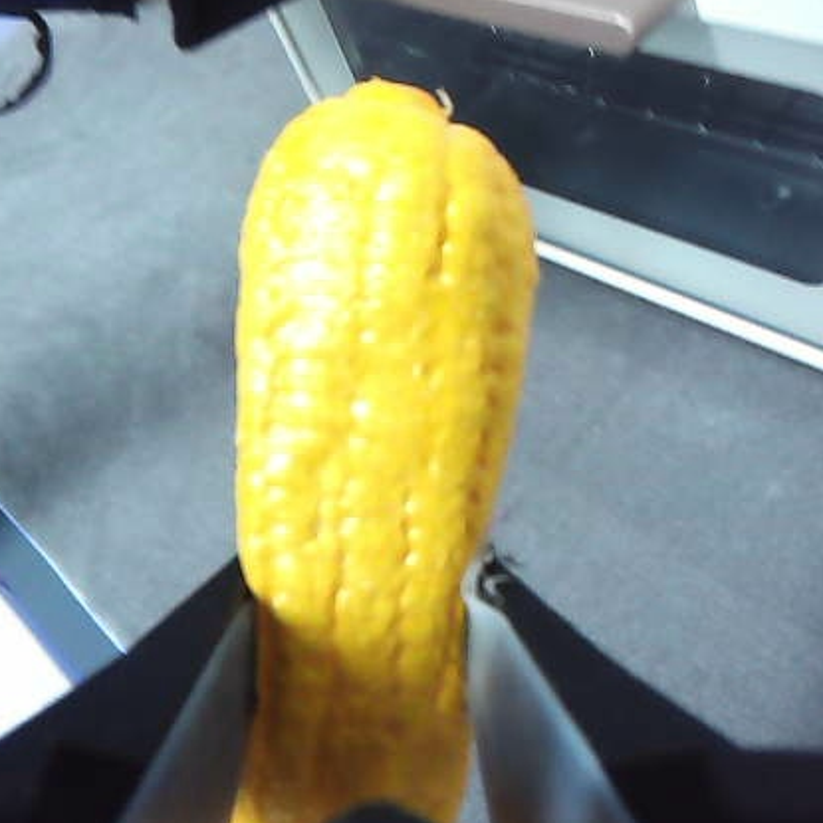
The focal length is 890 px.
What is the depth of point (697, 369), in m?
0.396
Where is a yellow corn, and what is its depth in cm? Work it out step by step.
Position in the image: (385, 252)
Edge pixels: (237, 477), (495, 490)
Size in pixels = √((495 - 237)² + (490 - 477)²) = 258 px
True size ≈ 3.3 cm
Depth = focal length · true size / size in pixels = 890 · 3.3 / 258 = 11.4 cm
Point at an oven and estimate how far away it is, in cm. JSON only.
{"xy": [734, 117], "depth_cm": 27.7}
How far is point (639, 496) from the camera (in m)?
0.373
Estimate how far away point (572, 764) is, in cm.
8.4
